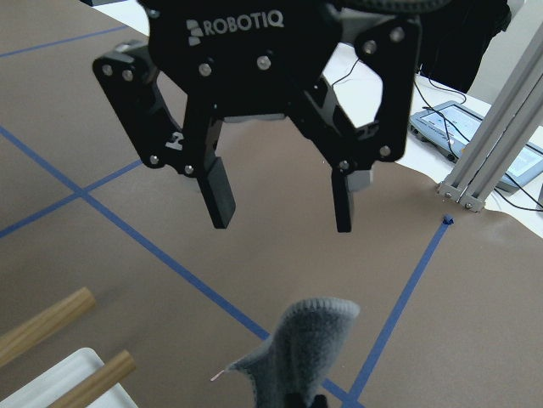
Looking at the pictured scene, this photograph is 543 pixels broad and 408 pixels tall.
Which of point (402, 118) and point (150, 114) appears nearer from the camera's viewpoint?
point (402, 118)

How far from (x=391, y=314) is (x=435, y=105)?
32.86 inches

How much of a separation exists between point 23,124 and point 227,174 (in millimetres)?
320

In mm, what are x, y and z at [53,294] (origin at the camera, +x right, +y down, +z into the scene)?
(-225, 94, 401)

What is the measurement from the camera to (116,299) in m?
0.41

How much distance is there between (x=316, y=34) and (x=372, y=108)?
0.93 meters

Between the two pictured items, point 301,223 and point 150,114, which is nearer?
point 150,114

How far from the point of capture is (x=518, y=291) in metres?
0.51

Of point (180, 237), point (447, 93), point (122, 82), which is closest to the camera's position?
point (122, 82)

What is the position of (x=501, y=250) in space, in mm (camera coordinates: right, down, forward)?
(325, 68, 557)

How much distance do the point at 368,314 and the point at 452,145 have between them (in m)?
0.60

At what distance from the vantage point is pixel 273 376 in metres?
0.17

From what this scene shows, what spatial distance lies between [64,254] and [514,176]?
2.832 feet

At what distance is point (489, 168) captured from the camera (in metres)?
0.56

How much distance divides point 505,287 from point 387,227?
16.5 centimetres

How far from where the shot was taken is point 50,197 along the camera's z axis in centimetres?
49.5

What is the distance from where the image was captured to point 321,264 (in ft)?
1.59

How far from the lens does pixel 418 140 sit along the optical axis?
945mm

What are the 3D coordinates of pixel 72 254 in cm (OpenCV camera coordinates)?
(-22.4, 5.8, 43.9)

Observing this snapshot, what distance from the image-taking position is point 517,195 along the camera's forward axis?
831 millimetres

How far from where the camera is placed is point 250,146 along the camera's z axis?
64.3cm

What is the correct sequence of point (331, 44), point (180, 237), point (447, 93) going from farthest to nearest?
point (447, 93), point (180, 237), point (331, 44)

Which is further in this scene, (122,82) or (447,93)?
(447,93)
